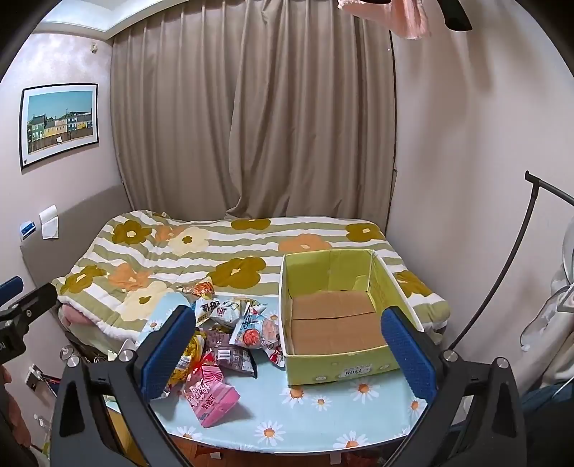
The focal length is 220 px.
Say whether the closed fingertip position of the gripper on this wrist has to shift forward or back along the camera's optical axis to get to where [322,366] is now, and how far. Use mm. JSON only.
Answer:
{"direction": "forward", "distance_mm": 194}

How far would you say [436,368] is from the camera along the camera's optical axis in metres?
0.062

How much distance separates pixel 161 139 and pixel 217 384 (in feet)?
5.697

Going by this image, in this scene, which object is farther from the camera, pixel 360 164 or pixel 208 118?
pixel 360 164

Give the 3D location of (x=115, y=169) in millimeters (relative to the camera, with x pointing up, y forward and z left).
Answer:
(644, 1344, 1453)

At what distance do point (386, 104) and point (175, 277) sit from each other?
1649mm

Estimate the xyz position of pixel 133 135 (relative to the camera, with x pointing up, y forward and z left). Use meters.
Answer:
(0.876, 1.270, 1.236)

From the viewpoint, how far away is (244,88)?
1.121m

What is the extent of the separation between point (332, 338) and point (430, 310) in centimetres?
44.4

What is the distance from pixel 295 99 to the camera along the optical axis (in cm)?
124.2

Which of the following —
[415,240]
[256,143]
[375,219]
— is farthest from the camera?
[375,219]

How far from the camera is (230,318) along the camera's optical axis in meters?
0.430

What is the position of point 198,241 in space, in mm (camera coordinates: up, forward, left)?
(28, 1260, 547)

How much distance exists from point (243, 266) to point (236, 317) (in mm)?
626

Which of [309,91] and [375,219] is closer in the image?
[309,91]

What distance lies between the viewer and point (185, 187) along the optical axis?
1.581 meters

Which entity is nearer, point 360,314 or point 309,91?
point 360,314

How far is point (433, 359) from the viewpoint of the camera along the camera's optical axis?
0.220 feet

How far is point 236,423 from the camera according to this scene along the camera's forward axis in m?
0.296

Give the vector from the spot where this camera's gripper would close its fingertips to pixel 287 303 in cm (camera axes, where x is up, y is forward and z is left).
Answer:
(-9.7, 38.0, 0.4)

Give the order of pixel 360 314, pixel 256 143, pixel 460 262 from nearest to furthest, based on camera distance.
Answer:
pixel 360 314 → pixel 460 262 → pixel 256 143

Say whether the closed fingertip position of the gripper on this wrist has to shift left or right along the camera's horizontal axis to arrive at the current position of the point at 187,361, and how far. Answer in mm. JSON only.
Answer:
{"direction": "left", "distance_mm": 185}

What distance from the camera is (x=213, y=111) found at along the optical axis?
127.4cm

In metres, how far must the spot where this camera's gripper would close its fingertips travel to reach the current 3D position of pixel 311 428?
0.329

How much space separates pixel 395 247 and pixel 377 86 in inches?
44.87

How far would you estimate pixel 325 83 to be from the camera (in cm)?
114.9

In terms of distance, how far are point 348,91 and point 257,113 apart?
0.625m
